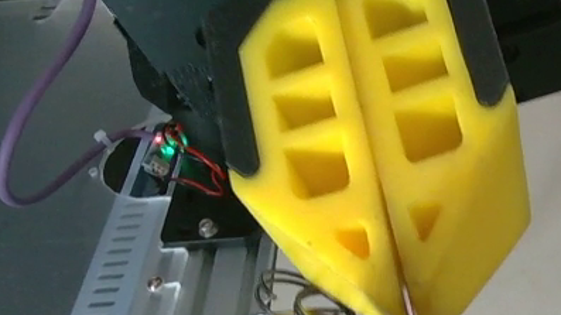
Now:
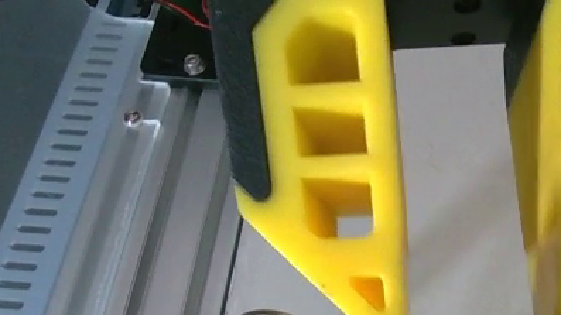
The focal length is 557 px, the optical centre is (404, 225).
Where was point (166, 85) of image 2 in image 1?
[183, 250]
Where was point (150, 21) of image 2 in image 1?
[167, 197]
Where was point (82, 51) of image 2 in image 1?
[109, 231]
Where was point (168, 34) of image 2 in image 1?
[184, 205]
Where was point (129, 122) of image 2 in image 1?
[152, 287]
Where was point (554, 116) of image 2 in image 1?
moved
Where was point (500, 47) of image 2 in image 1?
hidden
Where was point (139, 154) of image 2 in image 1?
out of view
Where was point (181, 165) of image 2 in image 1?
out of view
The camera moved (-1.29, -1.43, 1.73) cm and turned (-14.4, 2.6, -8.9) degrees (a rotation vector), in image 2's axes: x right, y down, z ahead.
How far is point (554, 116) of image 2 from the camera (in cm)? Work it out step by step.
Match in image 1: it moved, so can't triangulate
Estimated depth ≈ 8.9 cm
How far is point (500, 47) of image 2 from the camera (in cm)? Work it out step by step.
Match in image 1: hidden, so can't triangulate
Estimated depth ≈ 38.0 cm
